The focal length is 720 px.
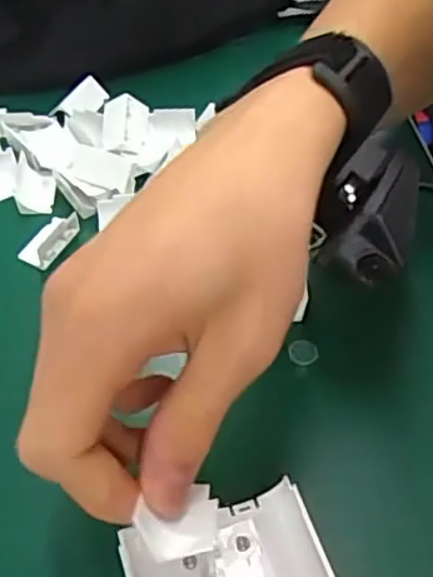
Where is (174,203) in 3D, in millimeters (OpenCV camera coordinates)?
(-14, -26, 221)

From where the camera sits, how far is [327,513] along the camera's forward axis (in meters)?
0.358

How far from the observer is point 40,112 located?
0.432 m

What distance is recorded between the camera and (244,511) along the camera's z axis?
0.279 meters

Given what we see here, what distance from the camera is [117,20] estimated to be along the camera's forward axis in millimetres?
415

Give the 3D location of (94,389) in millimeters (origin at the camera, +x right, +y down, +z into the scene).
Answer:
(-35, 29, 200)

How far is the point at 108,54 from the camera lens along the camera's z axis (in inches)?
17.02

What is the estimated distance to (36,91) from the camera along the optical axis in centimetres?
44.5

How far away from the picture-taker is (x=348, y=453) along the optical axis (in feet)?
1.193

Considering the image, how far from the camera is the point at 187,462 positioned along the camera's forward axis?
8.77 inches

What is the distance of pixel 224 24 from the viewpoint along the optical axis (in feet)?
1.471

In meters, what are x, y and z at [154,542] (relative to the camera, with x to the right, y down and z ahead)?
(-0.019, 0.078, 0.216)
